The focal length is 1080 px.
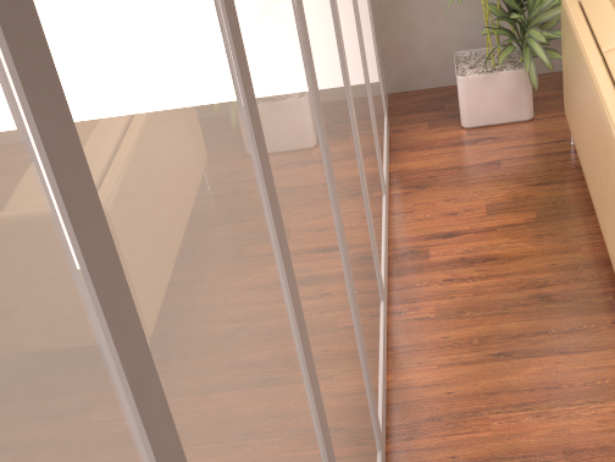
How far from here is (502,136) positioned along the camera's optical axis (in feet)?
20.6

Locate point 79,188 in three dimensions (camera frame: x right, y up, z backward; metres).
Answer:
(-0.23, 0.04, -1.14)

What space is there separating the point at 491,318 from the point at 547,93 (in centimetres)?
246

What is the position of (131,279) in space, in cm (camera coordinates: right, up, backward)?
(-20, -6, -128)

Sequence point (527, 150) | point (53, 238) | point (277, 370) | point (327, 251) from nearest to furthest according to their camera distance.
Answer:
point (53, 238) → point (277, 370) → point (327, 251) → point (527, 150)

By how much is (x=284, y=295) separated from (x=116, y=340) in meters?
1.13

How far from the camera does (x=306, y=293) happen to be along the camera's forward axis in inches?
102

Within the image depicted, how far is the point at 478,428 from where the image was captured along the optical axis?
158 inches

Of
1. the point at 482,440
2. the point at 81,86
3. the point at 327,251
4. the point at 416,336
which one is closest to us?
the point at 81,86

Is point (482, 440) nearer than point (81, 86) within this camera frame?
No

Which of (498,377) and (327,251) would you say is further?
(498,377)

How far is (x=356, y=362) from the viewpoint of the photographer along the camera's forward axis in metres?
3.45

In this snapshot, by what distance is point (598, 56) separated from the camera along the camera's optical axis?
16.0 ft

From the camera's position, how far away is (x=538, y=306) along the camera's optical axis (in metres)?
4.67

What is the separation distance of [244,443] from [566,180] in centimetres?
424

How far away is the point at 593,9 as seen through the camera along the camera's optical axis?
211 inches

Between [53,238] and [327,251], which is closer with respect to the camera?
[53,238]

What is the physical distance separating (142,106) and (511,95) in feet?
16.8

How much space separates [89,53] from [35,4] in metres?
0.14

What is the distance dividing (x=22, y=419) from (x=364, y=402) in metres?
2.65

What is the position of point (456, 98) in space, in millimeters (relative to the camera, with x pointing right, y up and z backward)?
(932, 807, -6870)

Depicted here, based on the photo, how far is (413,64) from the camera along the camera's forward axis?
7.03 metres

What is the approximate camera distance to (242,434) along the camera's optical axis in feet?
5.65
